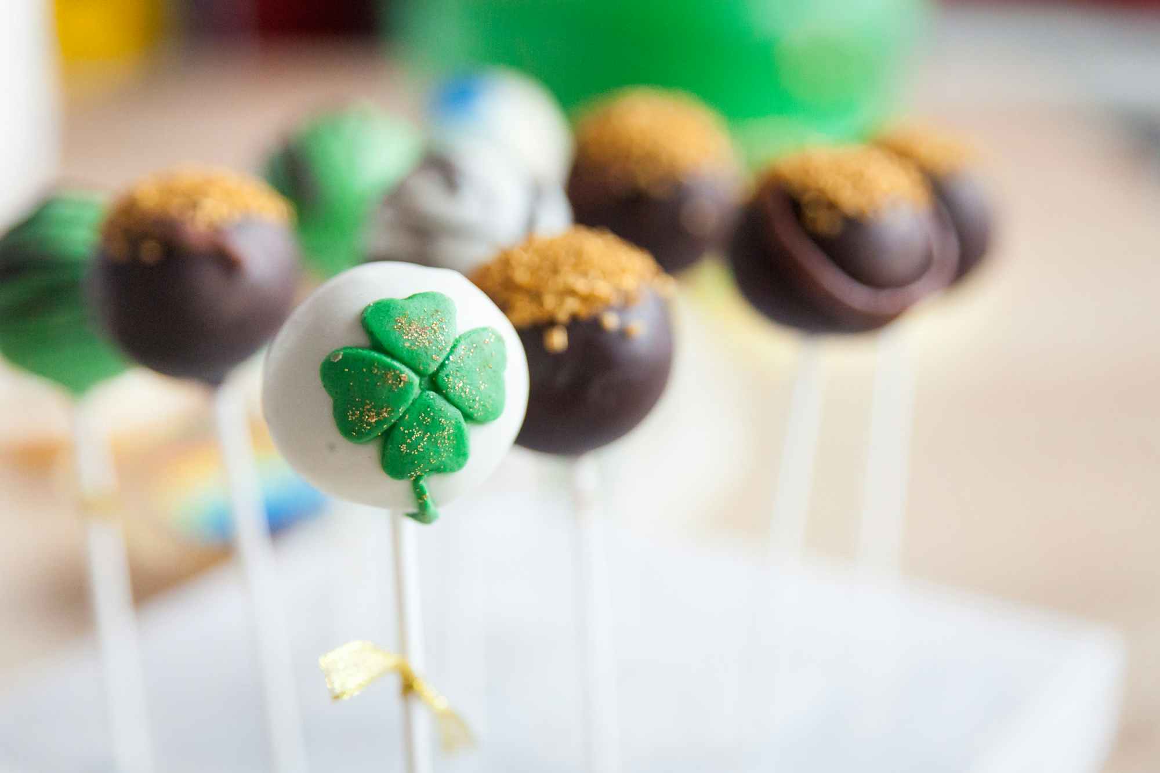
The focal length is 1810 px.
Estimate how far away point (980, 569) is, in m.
0.50
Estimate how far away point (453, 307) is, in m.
0.26
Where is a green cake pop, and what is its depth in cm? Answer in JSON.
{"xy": [341, 178], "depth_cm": 38.2}
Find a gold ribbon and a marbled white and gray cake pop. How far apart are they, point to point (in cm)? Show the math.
Gold ribbon: at (379, 664), depth ≈ 27.2 cm
Marbled white and gray cake pop: at (464, 208), depth ≈ 33.0 cm
Gap across the image ≈ 7.5 cm
Depth gap = 33.0 − 27.2 = 5.8 cm
Distance = √(gap across the image² + depth gap²) = √(7.5² + 5.8²) = 9.5 cm
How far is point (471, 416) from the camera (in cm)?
26.2
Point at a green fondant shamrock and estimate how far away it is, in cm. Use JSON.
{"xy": [416, 388], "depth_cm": 26.0}
